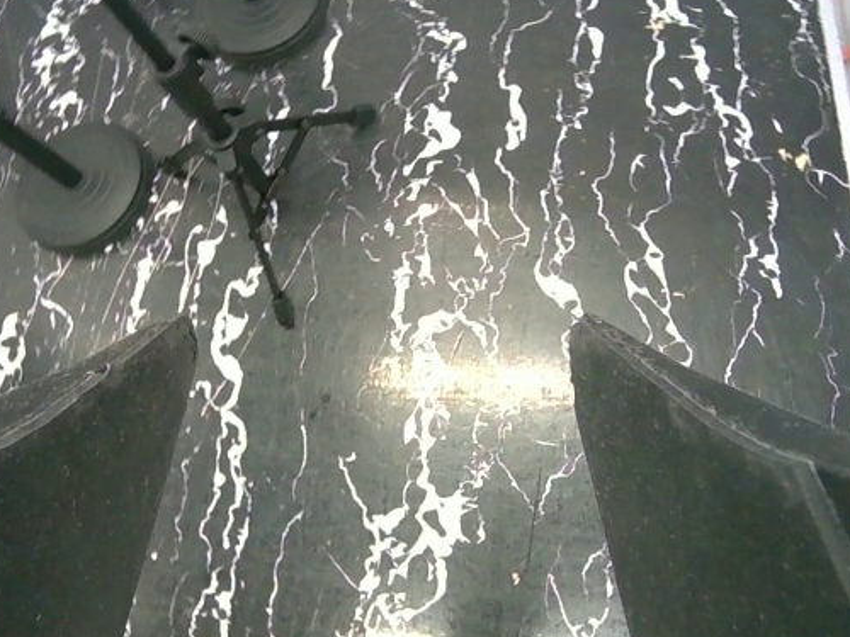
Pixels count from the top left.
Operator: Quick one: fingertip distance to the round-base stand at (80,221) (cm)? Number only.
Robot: 41.0
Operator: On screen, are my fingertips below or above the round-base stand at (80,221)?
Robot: below
